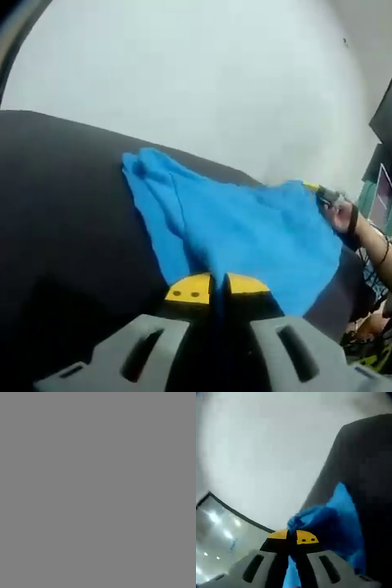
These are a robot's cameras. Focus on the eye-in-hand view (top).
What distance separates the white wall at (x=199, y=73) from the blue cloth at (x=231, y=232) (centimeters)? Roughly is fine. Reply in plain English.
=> About 62 cm.
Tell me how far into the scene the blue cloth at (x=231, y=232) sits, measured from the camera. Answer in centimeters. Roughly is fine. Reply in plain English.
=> I'd say 18 cm.
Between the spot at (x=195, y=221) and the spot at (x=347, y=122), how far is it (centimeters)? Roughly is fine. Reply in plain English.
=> It's about 180 cm.
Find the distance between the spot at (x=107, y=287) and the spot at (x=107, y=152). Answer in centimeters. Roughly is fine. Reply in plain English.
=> roughly 28 cm
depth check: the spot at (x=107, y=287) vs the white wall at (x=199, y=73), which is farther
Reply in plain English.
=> That would be the white wall at (x=199, y=73).
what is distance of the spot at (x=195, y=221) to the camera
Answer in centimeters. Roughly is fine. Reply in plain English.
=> About 17 cm.
